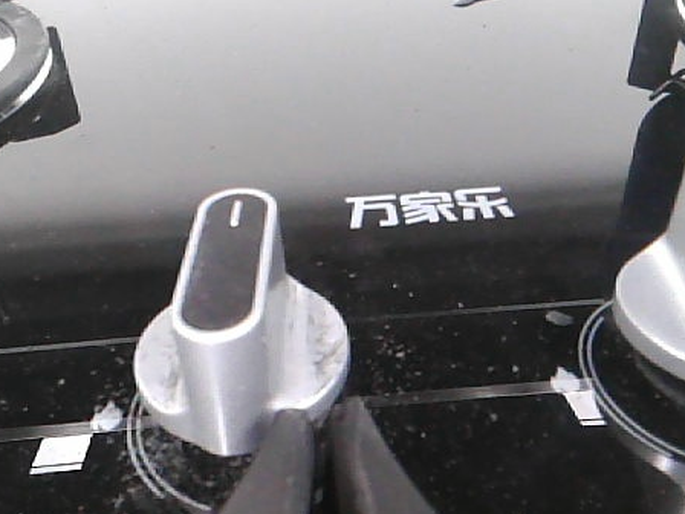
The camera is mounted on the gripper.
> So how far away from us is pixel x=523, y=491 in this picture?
149 millimetres from the camera.
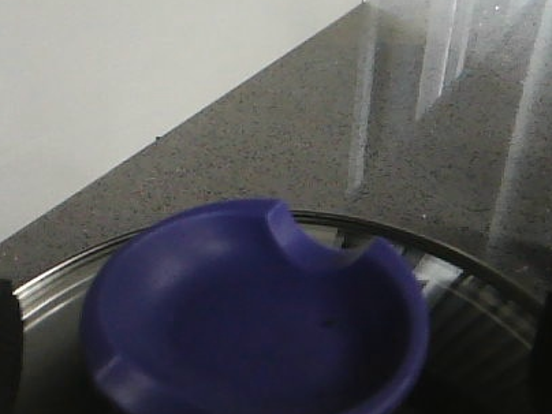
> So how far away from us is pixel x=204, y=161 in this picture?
503 millimetres from the camera.
